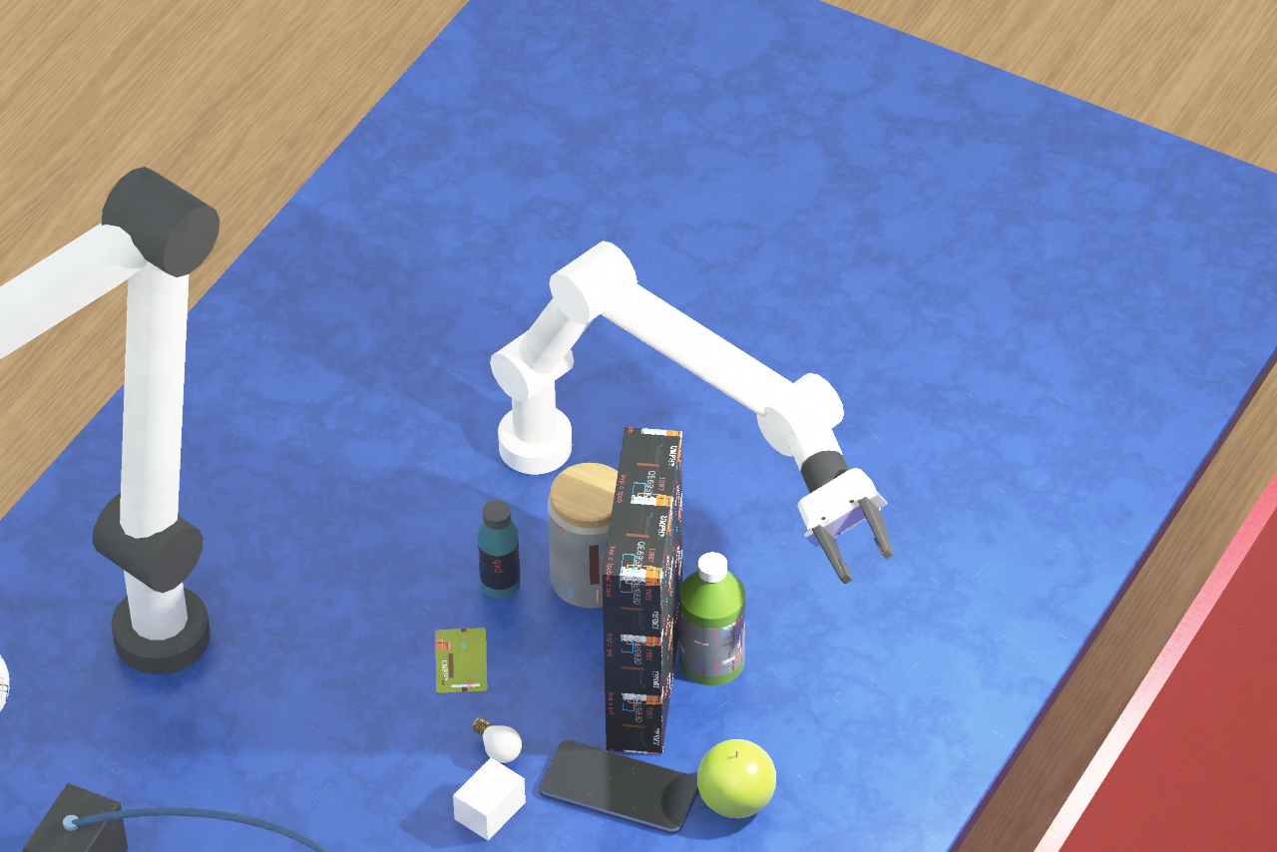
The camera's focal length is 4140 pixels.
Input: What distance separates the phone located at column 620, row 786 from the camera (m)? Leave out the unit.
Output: 4.28
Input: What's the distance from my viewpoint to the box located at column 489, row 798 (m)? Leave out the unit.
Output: 4.23
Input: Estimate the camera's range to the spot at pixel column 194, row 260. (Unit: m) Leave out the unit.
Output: 4.04
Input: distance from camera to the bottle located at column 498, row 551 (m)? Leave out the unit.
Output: 4.40
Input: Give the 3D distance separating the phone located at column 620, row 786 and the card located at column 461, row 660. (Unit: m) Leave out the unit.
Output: 0.24
